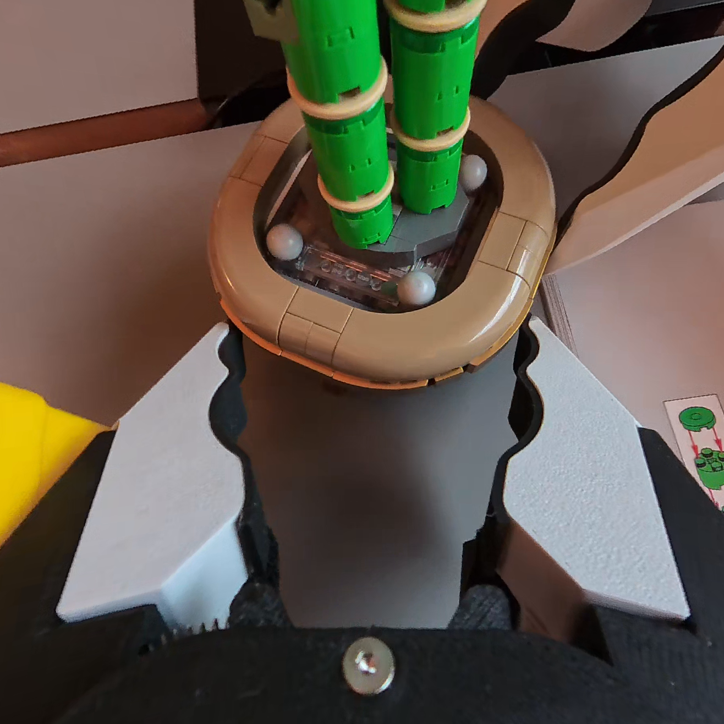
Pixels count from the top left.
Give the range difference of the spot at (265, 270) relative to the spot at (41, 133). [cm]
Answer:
-9.9 cm
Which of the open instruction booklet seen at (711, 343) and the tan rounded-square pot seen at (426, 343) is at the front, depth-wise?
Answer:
the tan rounded-square pot
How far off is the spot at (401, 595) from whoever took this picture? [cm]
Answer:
14.1 cm
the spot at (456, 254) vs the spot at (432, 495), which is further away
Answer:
the spot at (432, 495)
